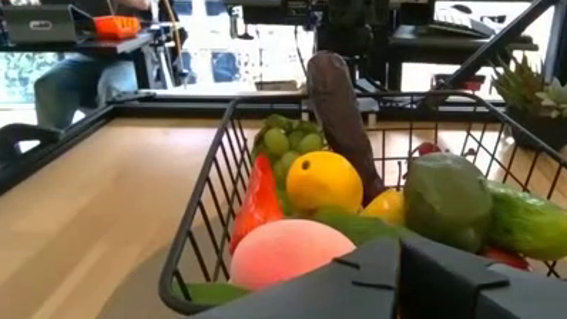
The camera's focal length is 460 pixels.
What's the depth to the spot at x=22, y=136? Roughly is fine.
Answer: 0.67m
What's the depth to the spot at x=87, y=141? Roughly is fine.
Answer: 0.74m
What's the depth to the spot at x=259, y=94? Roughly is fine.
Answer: 0.84m
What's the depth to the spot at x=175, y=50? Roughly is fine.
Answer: 2.69m
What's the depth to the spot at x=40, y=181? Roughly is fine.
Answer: 0.60m
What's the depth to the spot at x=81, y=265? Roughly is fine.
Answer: 0.42m
